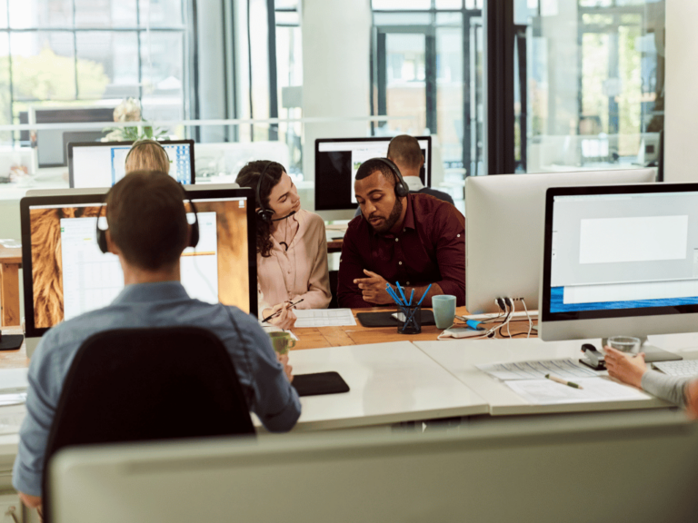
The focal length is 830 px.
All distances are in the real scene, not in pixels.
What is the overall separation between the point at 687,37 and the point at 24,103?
591cm

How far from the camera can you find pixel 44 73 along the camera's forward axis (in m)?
7.61

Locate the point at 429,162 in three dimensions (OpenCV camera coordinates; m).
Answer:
(0.45, -0.55, 4.59)

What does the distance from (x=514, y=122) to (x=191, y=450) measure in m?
5.20

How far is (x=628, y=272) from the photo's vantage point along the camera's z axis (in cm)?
197

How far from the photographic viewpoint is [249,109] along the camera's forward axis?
8.05 metres

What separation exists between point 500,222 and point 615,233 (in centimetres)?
36

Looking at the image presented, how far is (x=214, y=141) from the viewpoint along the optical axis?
825cm

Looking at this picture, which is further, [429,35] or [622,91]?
[429,35]

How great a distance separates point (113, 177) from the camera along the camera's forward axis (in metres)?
4.16

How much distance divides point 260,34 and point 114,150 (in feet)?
11.8

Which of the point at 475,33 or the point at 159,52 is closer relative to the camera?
the point at 475,33

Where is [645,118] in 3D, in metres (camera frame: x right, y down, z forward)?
(1.67, -0.80, 4.60)

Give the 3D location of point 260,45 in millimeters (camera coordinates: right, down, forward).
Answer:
(-798, -1948, 7504)

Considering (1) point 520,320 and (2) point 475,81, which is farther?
(2) point 475,81

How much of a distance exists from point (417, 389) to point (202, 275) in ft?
1.84

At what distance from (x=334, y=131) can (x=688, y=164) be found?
3195 mm

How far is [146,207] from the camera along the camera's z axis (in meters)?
1.29

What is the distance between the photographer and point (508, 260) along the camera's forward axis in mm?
2256

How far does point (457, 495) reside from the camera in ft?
1.66

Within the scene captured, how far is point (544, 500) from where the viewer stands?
0.51 metres

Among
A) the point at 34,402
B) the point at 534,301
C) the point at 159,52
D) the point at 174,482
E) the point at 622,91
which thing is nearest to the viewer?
the point at 174,482

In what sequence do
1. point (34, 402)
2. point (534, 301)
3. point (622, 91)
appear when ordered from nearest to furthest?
point (34, 402), point (534, 301), point (622, 91)
